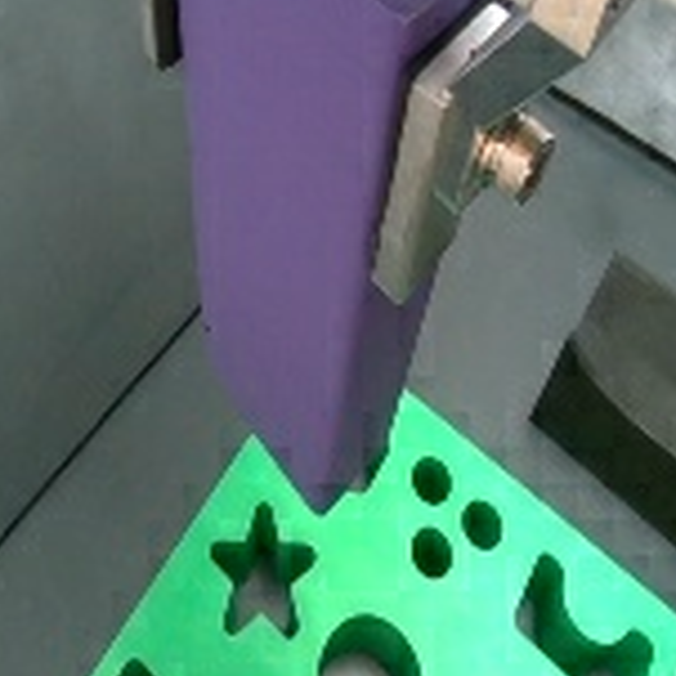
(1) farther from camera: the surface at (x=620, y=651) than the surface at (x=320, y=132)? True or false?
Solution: True.
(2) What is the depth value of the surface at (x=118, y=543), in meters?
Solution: 0.425 m.
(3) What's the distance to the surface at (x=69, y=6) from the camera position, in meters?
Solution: 0.419 m.
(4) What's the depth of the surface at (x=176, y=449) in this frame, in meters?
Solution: 0.455 m.
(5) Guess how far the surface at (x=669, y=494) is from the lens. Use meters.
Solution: 0.441 m.
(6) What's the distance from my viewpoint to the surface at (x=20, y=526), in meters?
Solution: 0.422 m.
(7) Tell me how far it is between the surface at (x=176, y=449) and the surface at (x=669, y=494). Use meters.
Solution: 0.297 m.
